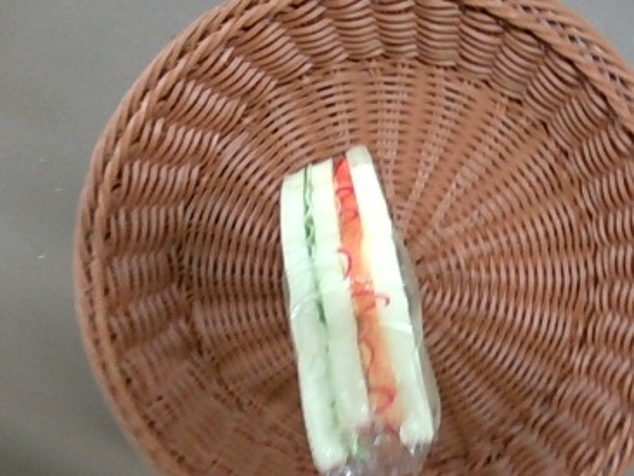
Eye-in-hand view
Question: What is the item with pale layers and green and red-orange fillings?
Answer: A wrapped sandwich

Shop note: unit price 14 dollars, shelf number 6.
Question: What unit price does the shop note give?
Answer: 14 dollars

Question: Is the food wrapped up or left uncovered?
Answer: It is wrapped in clear plastic.

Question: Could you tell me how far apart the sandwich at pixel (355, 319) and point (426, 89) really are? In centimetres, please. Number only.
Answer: 13.4

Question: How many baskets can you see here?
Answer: Just one

